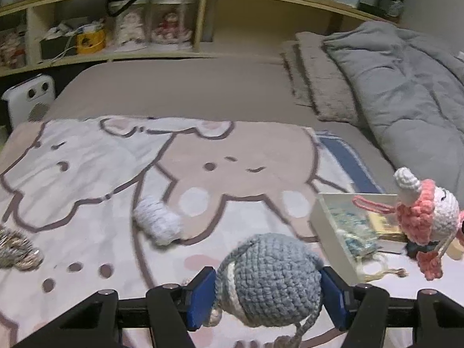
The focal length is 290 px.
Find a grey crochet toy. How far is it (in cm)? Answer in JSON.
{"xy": [269, 281], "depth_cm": 12.8}
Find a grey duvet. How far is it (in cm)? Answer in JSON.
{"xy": [436, 115], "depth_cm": 68.0}
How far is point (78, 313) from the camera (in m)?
0.07
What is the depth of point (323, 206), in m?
0.41
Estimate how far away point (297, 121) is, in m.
0.80
